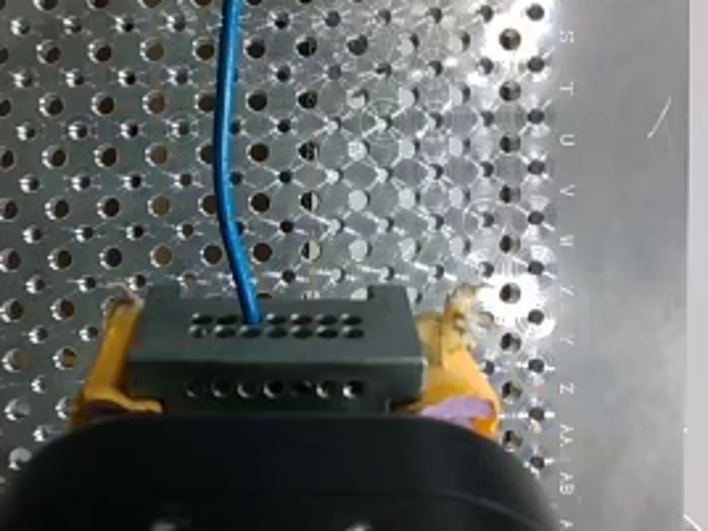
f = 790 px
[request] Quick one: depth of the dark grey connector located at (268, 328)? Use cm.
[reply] ~12cm
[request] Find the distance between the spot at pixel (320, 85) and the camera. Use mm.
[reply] ~314mm
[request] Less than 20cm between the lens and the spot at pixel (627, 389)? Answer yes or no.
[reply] no
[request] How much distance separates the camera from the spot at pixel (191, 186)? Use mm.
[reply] ~310mm
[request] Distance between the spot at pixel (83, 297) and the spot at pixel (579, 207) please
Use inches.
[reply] ~8in
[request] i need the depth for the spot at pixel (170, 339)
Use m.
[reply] ~0.11m
